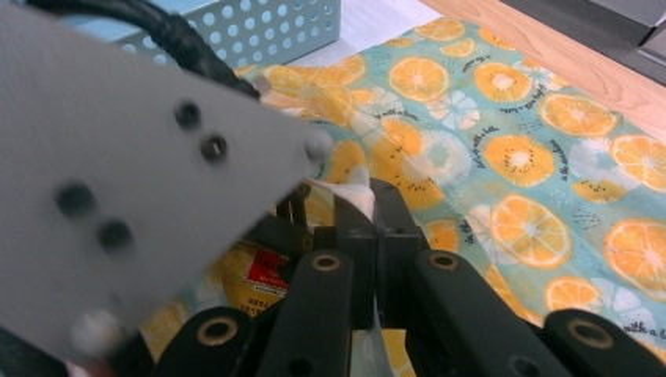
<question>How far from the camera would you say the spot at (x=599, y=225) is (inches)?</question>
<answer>8.6</answer>
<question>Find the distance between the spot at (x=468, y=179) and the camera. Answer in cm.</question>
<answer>23.9</answer>
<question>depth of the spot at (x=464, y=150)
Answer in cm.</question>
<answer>25.0</answer>
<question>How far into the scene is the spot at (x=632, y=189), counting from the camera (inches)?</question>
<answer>9.0</answer>
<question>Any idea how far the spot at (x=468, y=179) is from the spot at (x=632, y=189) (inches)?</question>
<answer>4.2</answer>
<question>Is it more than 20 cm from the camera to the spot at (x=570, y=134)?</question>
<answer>yep</answer>
